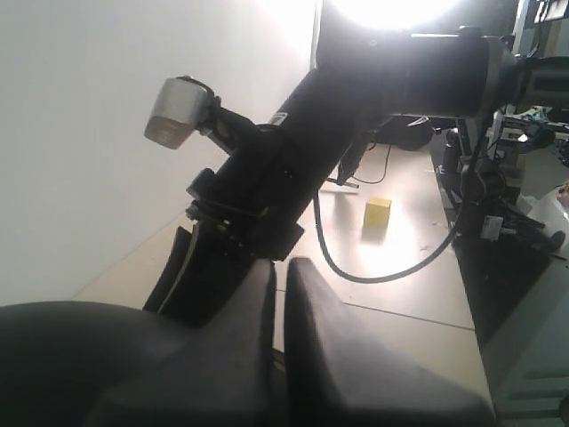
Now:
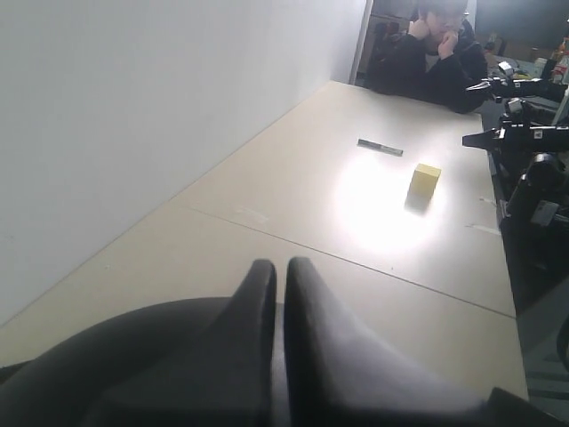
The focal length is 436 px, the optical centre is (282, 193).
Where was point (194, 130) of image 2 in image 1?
[143, 187]
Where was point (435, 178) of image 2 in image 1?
[386, 208]
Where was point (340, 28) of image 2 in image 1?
[286, 84]
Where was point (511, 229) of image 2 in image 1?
[464, 247]
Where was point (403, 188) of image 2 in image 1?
[358, 222]
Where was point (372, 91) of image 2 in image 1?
hidden
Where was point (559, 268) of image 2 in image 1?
[520, 281]
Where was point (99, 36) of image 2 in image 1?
[31, 101]
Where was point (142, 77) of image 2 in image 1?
[81, 138]
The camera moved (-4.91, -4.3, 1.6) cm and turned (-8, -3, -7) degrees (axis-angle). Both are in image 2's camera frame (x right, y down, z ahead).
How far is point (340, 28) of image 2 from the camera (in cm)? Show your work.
Match in image 1: (286, 84)
Lens distortion: small
With the camera's turn undone = (286, 84) rotated by (8, 3, 7) degrees = (327, 19)
Disparity in x = 327 - 340 = -13 px
Pixels from centre = 327 - 282 = 45 px
Depth = (focal length * move right - pixels from centre * move ahead) / disparity = (436 * (-4.91) - 45 * 1.6) / (-13) = (-2140.76 - 72) / (-13) = -2212.76 / (-13) = 170.2 cm
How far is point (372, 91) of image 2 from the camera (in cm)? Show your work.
Match in image 1: hidden, so can't triangulate
Depth ≈ 192.7 cm
